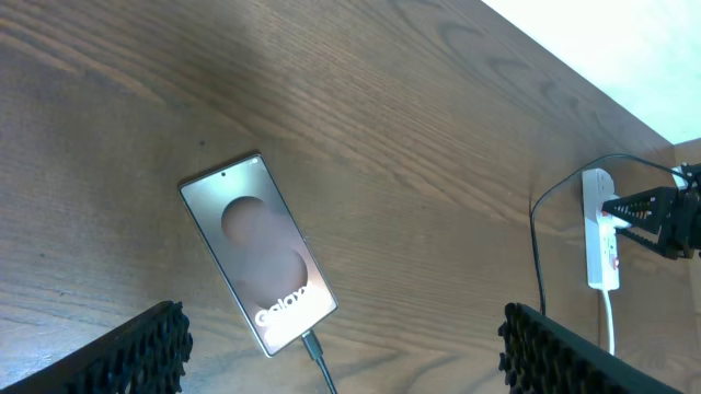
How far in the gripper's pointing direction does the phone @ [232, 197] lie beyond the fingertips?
20.2 centimetres along the approach axis.
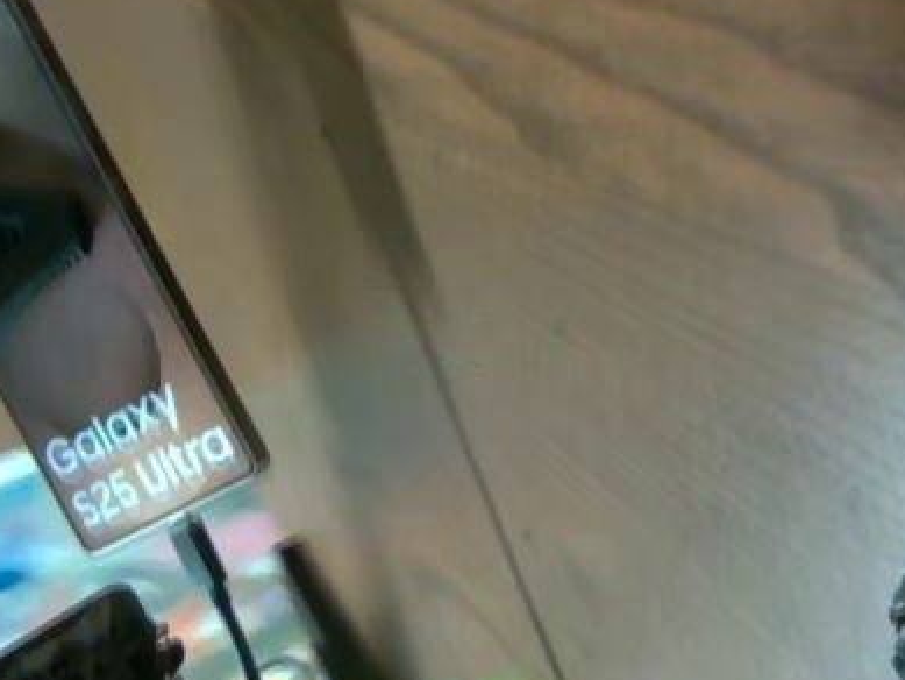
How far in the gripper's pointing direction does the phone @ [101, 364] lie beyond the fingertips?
13.3 centimetres along the approach axis.
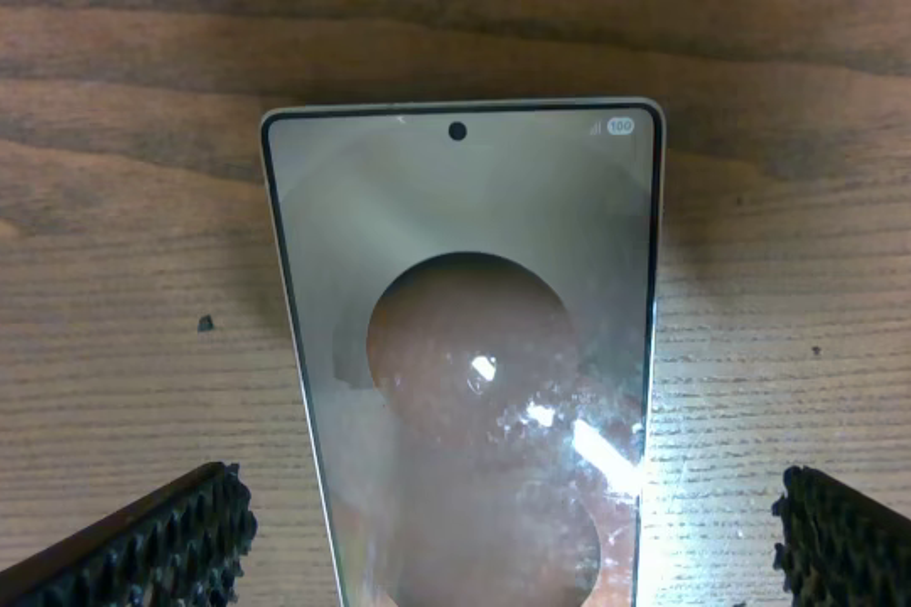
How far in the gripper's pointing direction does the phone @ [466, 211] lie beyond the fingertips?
3.3 centimetres along the approach axis.
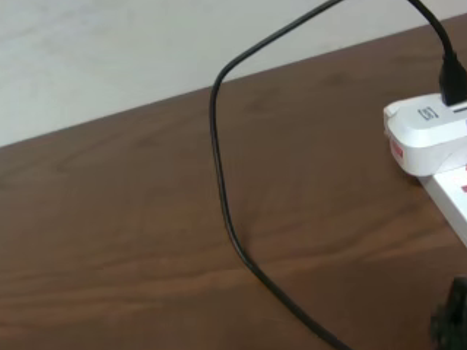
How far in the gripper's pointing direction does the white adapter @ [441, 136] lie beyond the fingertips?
20.9 centimetres along the approach axis.
